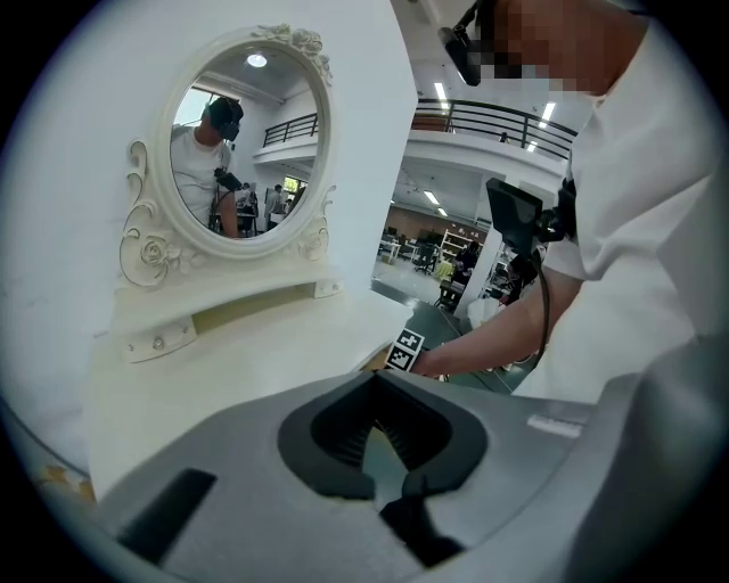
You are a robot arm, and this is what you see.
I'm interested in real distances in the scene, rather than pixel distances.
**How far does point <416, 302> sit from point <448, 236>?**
about 2.86 meters

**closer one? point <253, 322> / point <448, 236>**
point <253, 322>

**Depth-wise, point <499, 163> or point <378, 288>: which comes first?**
point <499, 163>

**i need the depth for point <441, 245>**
about 4.84 meters

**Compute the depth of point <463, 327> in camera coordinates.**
about 2.33 meters

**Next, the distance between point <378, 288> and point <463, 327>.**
about 1.70 meters

